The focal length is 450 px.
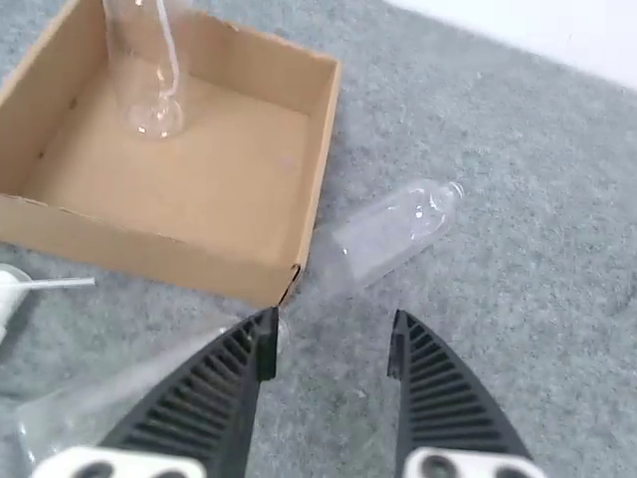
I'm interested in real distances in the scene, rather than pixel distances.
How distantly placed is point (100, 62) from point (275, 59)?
11.4 cm

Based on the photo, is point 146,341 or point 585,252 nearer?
point 146,341

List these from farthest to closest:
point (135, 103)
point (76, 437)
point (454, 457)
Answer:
point (135, 103)
point (76, 437)
point (454, 457)

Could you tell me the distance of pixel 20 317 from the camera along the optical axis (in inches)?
8.23

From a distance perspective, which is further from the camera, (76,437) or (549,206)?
(549,206)

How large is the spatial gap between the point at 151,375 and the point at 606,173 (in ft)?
1.29

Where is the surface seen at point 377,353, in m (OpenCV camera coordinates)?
(0.028, 0.063, 0.250)

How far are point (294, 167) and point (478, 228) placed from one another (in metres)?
0.14

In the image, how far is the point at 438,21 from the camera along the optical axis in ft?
1.43

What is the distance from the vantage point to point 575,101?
0.44 m

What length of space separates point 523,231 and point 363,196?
12.2 cm

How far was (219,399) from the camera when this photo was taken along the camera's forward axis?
3.66 inches

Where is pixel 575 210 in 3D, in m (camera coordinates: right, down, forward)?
(0.195, -0.023, 0.354)

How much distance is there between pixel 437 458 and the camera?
0.08m

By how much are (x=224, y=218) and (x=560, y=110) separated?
0.34 meters

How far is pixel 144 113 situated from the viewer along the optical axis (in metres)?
0.28

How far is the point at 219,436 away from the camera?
0.278 ft

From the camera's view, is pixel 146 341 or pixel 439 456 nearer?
pixel 439 456

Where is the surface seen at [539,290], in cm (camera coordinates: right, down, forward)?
(14.3, 3.4, 30.4)

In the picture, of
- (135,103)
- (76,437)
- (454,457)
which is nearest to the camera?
(454,457)

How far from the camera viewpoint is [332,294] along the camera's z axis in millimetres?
258

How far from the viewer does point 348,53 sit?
0.38 m

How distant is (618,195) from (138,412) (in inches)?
16.32
